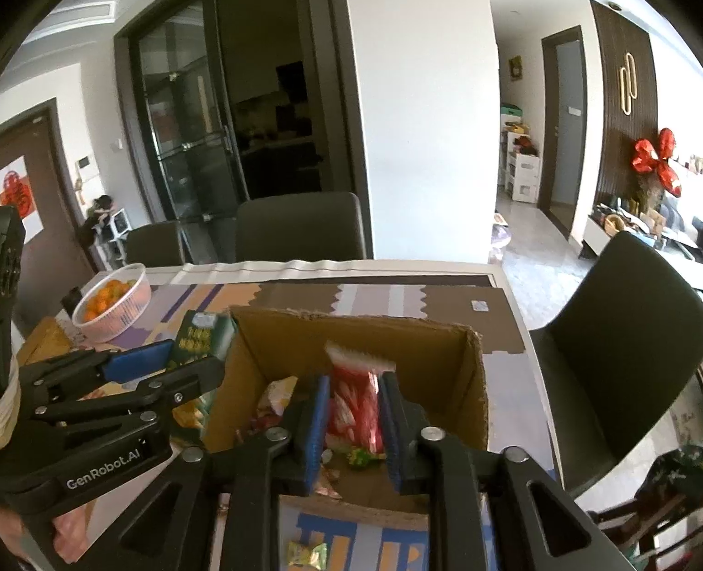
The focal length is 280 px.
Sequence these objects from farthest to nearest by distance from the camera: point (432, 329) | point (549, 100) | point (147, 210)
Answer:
point (549, 100) > point (147, 210) > point (432, 329)

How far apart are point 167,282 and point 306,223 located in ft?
1.364

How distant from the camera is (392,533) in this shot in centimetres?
19.1

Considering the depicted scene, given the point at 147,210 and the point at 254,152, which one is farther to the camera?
the point at 254,152

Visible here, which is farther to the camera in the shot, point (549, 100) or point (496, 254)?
point (549, 100)

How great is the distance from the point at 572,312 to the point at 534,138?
317.2 cm

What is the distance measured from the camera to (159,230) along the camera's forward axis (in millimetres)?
762

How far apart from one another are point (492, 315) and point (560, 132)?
3.278 meters

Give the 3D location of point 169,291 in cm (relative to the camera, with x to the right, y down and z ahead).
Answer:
(-46.1, 0.9, 60.9)

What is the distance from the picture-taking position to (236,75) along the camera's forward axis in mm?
2628

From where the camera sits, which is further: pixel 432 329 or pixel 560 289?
pixel 560 289

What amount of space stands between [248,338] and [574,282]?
2.177 m

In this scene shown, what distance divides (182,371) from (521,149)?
12.080 ft

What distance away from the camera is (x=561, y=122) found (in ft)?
6.818

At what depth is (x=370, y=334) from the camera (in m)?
0.236

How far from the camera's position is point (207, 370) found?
130 millimetres

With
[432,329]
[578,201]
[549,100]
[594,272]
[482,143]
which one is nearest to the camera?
[432,329]

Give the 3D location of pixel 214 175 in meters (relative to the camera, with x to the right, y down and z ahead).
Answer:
(-0.834, -0.687, 1.491)

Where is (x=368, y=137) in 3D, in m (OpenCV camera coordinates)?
(0.073, -0.646, 1.110)

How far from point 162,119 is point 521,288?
2.594 meters

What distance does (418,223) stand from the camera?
51.42 inches

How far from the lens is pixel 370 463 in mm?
253

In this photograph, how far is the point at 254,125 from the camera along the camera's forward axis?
3.176 m
